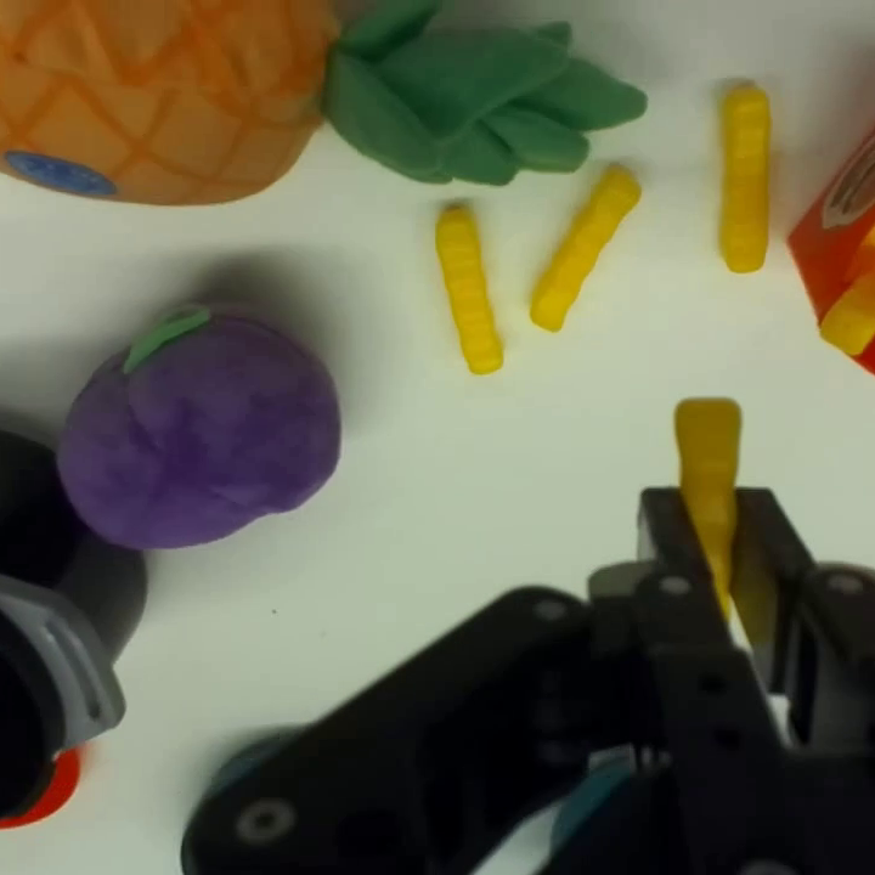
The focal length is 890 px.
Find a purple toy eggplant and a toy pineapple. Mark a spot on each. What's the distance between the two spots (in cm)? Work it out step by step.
Purple toy eggplant: at (199, 439), depth ≈ 24.9 cm
Toy pineapple: at (151, 101), depth ≈ 18.9 cm
Offset across the image ≈ 7.2 cm
Depth offset = 24.9 - 18.9 = 6.0 cm
Distance = sqrt(offset across the image^2 + depth offset^2) = sqrt(7.2^2 + 6.0^2) = 9.4 cm
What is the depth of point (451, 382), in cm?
30.7
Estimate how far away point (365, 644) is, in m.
0.368
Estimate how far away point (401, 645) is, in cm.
36.8
